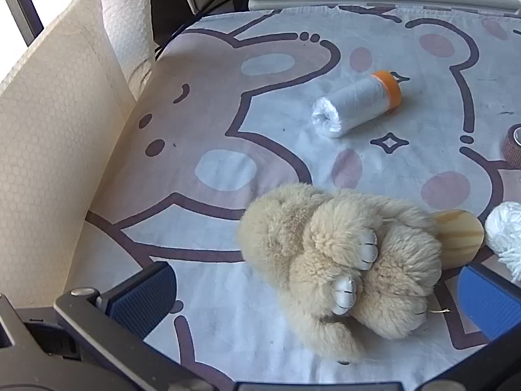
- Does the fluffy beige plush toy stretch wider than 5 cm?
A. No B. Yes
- B
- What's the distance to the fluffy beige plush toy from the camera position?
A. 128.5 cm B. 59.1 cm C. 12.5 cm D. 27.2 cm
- D
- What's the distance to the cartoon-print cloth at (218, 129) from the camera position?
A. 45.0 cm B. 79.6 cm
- A
